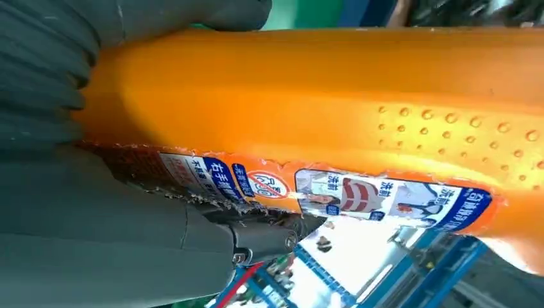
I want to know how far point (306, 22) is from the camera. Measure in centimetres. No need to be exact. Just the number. 59
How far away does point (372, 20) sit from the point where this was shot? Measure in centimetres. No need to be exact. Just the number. 62
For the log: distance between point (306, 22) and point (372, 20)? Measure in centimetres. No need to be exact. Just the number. 16
